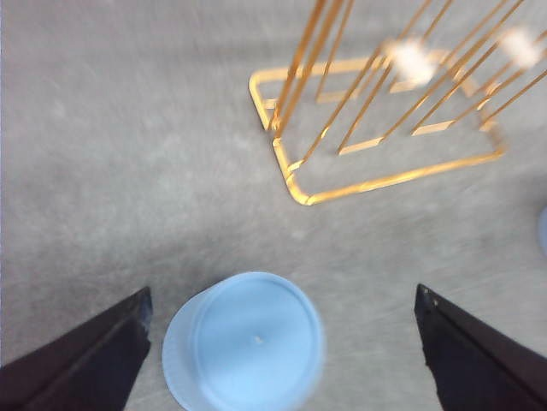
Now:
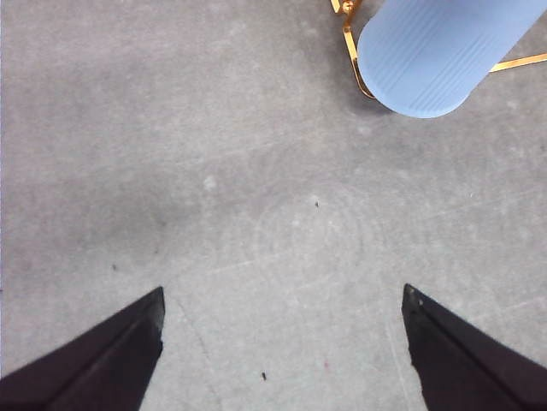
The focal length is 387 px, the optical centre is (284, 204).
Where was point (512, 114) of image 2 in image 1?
[432, 216]
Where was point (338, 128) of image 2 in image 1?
[272, 233]
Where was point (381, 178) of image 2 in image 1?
[317, 282]
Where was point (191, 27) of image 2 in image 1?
[124, 140]
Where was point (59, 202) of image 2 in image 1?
out of view
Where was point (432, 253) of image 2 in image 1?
[374, 359]
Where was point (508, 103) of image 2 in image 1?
[427, 206]
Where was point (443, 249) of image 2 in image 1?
[384, 355]
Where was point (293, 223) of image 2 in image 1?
hidden
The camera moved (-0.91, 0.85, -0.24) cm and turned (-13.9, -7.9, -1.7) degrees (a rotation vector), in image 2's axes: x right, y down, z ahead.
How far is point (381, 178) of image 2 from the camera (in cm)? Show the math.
In image 1: (317, 282)
Lens distortion: small
Corrected for the turn = (317, 282) rotated by (13.9, 7.9, 1.7) degrees = (370, 189)
Parallax in x = 370 - 381 = -11 px
Pixels from centre = 370 - 284 = 86 px
Depth = (focal length * move right - pixels from centre * move ahead) / parallax = (387 * (-0.91) - 86 * (-0.24)) / (-11) = (-352.17 - (-20.64)) / (-11) = -331.53 / (-11) = 30.1 cm
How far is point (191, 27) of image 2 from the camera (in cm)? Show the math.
In image 1: (124, 140)
Lens distortion: small
Corrected for the turn = (124, 140) rotated by (13.9, 7.9, 1.7) degrees = (178, 39)
Parallax in x = 178 - 191 = -13 px
Pixels from centre = 178 - 284 = -106 px
Depth = (focal length * move right - pixels from centre * move ahead) / parallax = (387 * (-0.91) - (-106) * (-0.24)) / (-13) = (-352.17 - 25.44) / (-13) = -377.61 / (-13) = 29.0 cm
